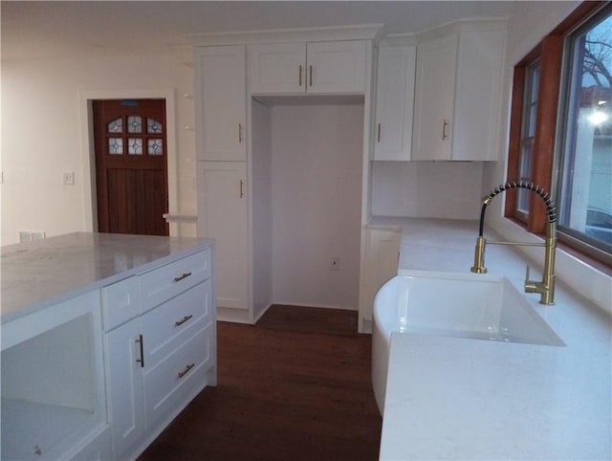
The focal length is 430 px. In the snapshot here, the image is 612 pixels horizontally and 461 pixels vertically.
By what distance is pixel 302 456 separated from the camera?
1.85 m

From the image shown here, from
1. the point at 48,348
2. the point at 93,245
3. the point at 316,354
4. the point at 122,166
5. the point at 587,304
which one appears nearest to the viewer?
the point at 587,304

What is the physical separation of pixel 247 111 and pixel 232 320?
164 centimetres

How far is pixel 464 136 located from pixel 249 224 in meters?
1.68

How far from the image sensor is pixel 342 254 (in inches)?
149

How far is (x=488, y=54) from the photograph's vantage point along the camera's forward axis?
2.90m

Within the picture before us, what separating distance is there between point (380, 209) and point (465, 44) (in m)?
1.39

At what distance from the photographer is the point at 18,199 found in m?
4.33

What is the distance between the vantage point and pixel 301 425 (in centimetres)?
208

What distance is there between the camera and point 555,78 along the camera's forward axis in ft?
6.73

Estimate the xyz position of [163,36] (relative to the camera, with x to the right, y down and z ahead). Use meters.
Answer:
(-1.08, -1.46, 3.27)

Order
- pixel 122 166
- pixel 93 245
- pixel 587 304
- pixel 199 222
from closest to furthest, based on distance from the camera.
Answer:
pixel 587 304
pixel 93 245
pixel 199 222
pixel 122 166

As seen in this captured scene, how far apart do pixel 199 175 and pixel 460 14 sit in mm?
2114

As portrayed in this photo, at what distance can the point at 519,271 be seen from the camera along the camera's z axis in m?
1.73

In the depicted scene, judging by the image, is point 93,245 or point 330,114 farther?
point 330,114

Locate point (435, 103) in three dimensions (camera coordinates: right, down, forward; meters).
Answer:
(0.92, -0.90, 3.08)

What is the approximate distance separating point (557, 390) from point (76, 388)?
1518 millimetres

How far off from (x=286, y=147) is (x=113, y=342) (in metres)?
2.49

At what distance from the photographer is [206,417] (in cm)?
213

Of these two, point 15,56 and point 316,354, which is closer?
point 316,354

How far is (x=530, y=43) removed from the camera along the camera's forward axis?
2318 millimetres

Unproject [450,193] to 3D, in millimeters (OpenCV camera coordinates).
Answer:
(1186, -301, 3549)
